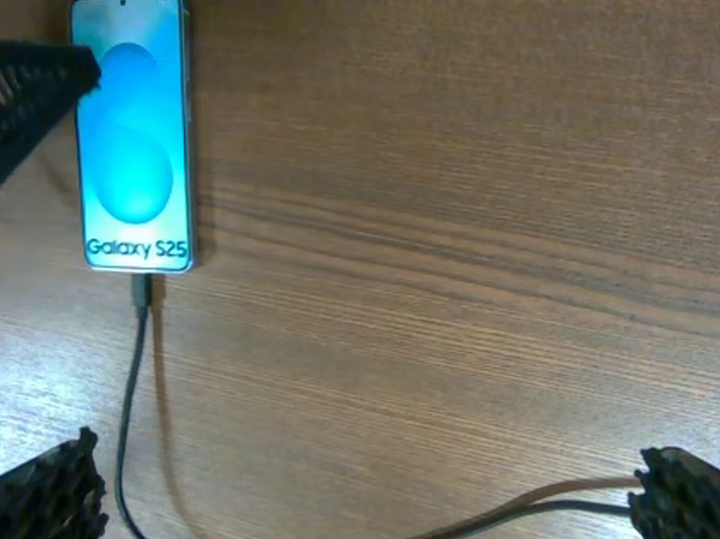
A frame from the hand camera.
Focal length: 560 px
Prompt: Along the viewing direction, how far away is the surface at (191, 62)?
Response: 11.8 inches

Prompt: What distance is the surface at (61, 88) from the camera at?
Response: 10.6 inches

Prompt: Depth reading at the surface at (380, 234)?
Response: 11.2 inches

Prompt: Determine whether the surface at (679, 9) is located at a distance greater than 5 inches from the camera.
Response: Yes

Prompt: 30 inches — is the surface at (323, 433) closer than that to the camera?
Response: Yes

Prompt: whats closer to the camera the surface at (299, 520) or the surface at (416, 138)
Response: The surface at (416, 138)

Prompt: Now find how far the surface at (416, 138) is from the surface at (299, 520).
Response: 8.7 inches

